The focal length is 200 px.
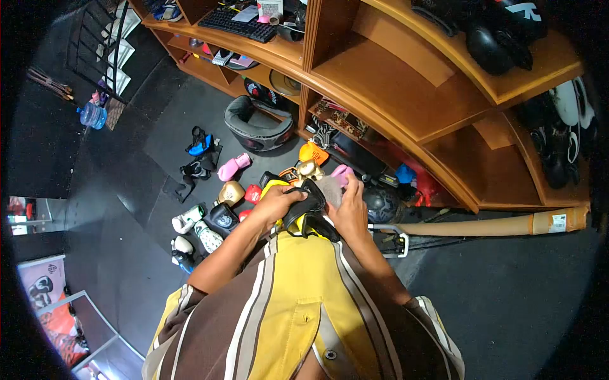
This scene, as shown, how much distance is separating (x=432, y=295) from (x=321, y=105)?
3.685ft

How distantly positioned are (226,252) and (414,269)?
1.029m

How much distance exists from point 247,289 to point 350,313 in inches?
6.07

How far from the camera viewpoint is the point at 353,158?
128.0 cm

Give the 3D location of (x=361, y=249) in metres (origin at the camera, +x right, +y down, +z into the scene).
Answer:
(0.116, 0.138, 0.384)

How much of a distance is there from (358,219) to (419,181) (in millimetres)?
750

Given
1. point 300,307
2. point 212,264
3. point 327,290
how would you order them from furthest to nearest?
point 212,264 > point 327,290 > point 300,307

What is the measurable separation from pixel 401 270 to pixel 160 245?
193.2 cm

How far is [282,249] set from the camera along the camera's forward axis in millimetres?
359

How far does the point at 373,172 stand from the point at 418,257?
0.630 meters

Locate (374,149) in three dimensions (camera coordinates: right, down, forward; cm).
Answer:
(36.7, -18.8, 99.9)

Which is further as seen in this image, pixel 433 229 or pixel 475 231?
pixel 433 229

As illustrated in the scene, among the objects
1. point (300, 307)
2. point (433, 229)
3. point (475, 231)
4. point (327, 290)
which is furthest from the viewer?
point (433, 229)

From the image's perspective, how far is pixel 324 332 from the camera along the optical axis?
0.554 ft

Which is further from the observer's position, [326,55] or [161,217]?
[161,217]

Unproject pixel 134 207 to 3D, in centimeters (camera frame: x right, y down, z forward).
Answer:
(-162.3, 22.0, 129.2)

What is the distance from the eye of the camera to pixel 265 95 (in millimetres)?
1230

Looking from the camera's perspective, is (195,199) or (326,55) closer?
(326,55)

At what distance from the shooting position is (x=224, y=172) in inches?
48.55

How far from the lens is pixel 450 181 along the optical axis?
0.658 meters

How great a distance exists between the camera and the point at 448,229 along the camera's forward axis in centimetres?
80.7

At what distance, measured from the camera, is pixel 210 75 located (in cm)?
138.0

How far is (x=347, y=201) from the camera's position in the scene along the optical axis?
0.410 metres
